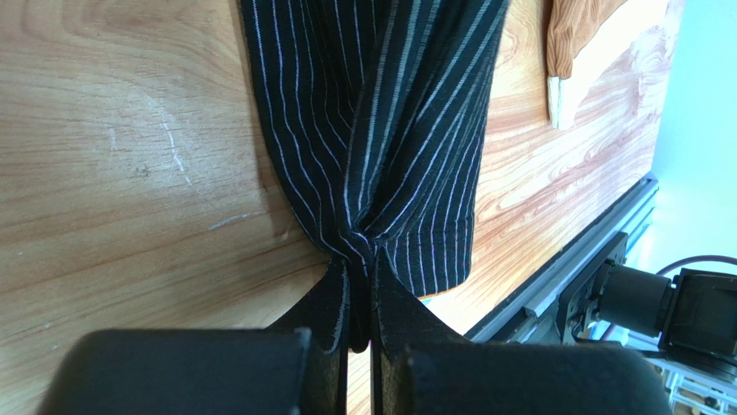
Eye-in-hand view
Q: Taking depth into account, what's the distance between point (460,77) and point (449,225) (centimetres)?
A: About 6.1 cm
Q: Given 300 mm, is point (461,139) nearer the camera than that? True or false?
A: True
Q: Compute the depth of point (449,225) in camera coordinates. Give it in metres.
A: About 0.165 m
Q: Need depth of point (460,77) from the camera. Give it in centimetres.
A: About 12.8 cm
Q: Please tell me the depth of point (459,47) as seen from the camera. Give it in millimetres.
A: About 122 mm
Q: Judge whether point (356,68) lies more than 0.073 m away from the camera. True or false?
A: True
